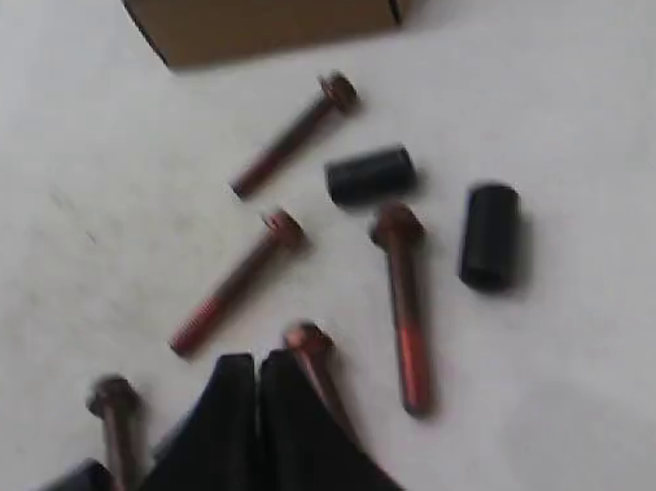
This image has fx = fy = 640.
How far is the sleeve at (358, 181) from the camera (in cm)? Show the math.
Actual size ≈ 3.4 cm
Edges: (327, 190), (413, 167)
Size in the image = √((413 - 327)² + (190 - 167)²) = 89 px
Distance from the camera = focal length · actual size / size in the image = 640 · 3.4 / 89 = 24.4 cm
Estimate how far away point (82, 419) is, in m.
0.23
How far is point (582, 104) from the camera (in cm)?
24.6
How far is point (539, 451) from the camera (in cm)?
18.3
